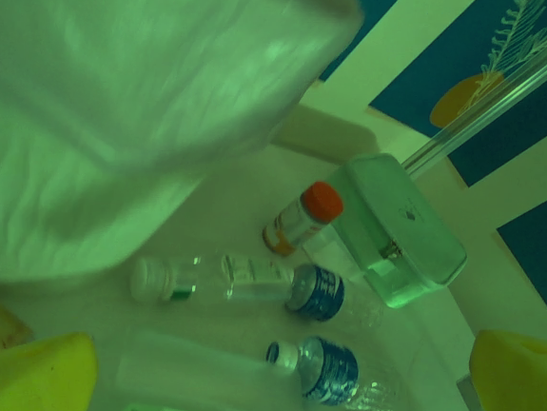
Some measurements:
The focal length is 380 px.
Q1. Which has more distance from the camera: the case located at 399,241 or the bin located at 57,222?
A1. The case.

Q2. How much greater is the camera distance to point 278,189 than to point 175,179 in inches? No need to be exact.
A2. 15 in.

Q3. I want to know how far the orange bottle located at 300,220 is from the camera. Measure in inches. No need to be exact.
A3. 18 in.

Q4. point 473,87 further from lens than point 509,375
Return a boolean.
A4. True

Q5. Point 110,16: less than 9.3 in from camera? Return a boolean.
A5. True

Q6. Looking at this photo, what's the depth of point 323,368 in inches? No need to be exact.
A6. 14 in.

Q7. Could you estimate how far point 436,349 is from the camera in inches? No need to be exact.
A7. 24 in.

